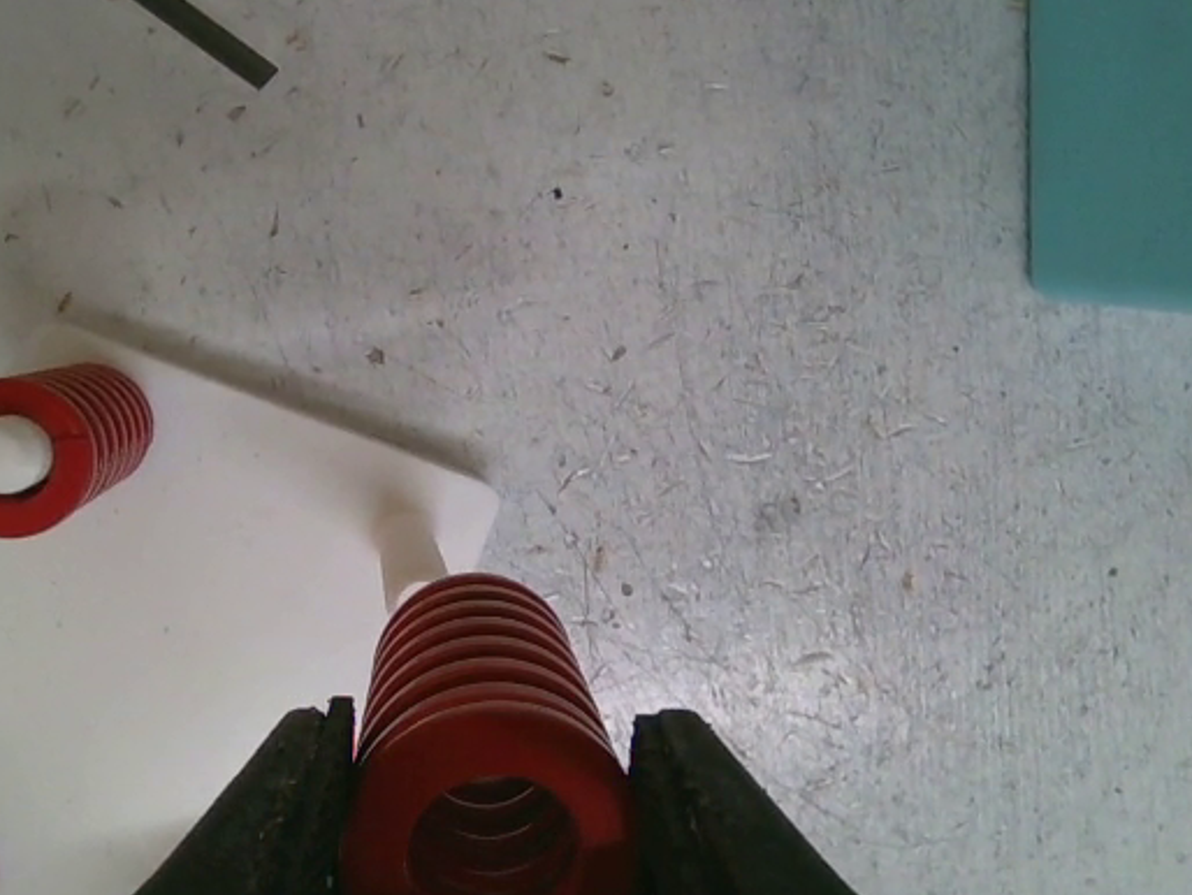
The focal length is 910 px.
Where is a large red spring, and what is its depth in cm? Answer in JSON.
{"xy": [490, 856], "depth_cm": 9.4}
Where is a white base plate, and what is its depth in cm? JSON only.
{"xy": [107, 664], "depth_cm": 22.6}
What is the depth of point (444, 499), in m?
0.236
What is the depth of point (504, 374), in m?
0.242
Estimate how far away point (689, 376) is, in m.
0.249
